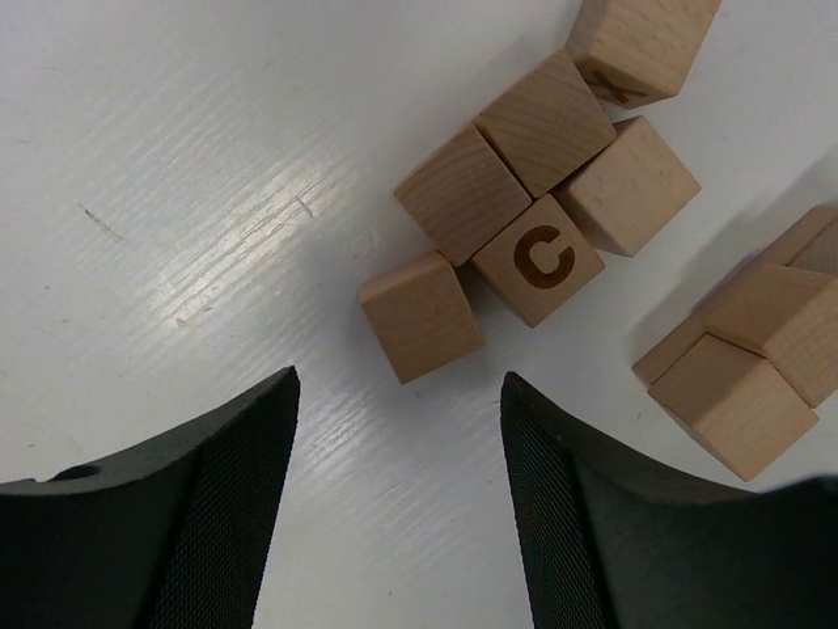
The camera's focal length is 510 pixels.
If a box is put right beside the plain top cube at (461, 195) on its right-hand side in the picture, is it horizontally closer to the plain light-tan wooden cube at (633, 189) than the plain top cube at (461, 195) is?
Yes.
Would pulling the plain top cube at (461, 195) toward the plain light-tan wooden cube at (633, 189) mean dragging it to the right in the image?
Yes.
